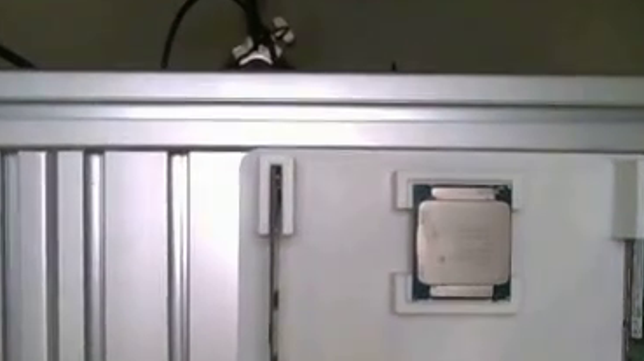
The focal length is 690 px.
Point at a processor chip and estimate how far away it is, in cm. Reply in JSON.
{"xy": [465, 222], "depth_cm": 30.8}
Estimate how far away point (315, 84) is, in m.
0.325
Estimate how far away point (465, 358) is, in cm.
32.0
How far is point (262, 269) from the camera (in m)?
0.320
